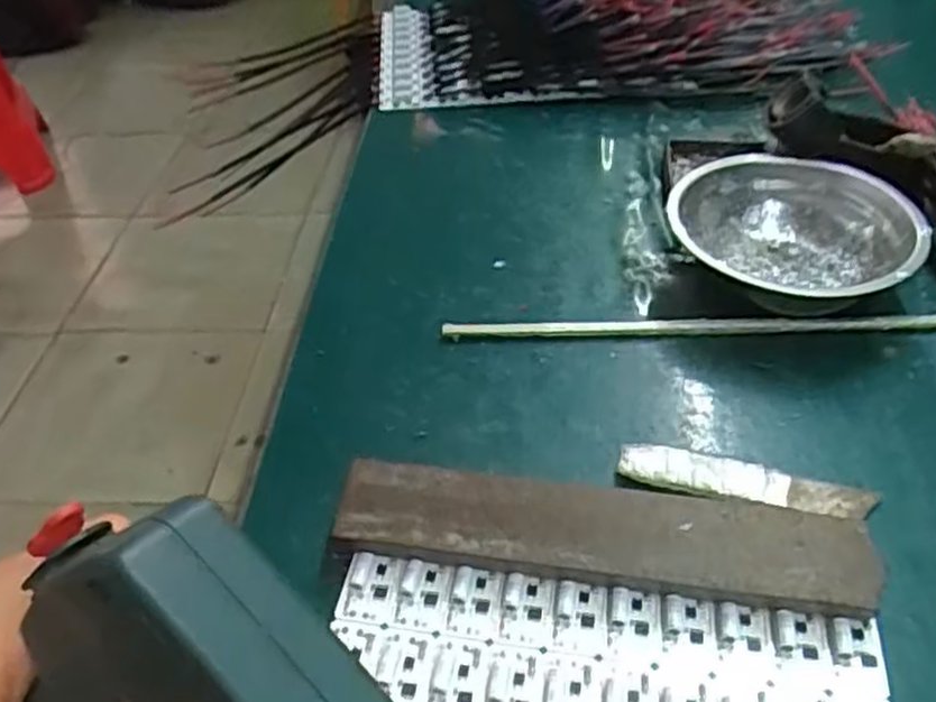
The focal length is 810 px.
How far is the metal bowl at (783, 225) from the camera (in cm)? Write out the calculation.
Edge pixels: (666, 217), (931, 250)
Real size ≈ 14.8 cm
Size in the image = √((931 − 666)² + (250 − 217)²) = 267 px
Depth = focal length × real size ÷ size in the image = 810 × 14.8 ÷ 267 = 44.9 cm
